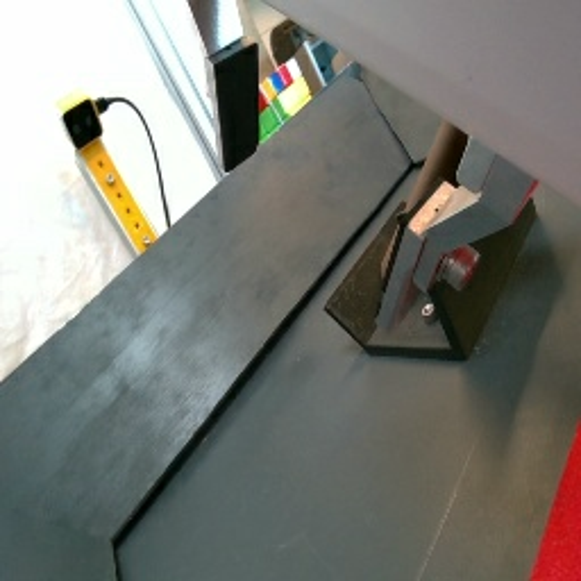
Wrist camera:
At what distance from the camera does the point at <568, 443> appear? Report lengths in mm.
138 millimetres.
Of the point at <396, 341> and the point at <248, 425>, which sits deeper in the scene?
The point at <248, 425>.
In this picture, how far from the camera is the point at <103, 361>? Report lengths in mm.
388 millimetres.
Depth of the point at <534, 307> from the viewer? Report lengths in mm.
195 millimetres.
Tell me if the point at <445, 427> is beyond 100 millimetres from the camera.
Yep.
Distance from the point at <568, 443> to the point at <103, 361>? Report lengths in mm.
398 millimetres.
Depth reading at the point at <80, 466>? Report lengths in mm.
336 millimetres.
